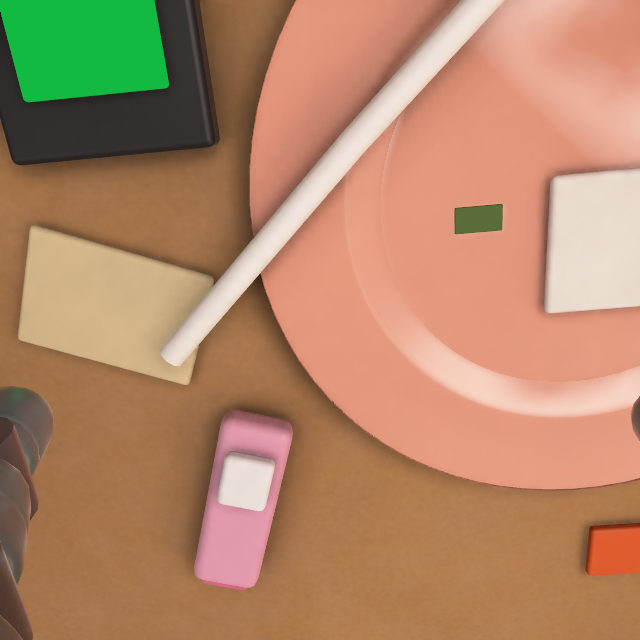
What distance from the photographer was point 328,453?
45.1 cm

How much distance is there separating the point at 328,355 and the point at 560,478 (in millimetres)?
205

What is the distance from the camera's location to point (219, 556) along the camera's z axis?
45.8cm

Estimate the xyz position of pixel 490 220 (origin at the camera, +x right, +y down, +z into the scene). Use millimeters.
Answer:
(114, -67, 375)

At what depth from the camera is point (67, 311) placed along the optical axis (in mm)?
403

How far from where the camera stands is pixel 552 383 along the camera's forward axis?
41.8 cm

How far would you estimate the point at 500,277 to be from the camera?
1.281ft

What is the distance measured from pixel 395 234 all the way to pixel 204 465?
0.241 metres

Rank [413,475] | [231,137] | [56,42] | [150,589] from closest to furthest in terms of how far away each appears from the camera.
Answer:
[56,42] < [231,137] < [413,475] < [150,589]

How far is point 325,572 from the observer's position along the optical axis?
0.495 metres

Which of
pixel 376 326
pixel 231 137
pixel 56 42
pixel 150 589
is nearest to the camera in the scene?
pixel 56 42

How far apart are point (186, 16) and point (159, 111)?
0.055 metres

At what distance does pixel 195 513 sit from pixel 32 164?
0.298 m

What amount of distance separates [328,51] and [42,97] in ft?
0.561

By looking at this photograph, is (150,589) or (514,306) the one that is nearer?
(514,306)

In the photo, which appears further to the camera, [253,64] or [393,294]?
[393,294]

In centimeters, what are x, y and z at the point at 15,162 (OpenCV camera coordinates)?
(-19.1, -9.9, 35.1)

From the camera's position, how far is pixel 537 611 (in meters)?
0.507

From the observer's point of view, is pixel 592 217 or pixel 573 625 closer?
pixel 592 217

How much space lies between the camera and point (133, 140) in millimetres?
344

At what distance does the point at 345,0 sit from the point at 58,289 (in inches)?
10.54

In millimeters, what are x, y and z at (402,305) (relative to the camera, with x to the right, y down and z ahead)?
(58, -10, 396)

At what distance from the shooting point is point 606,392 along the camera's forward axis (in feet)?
1.359
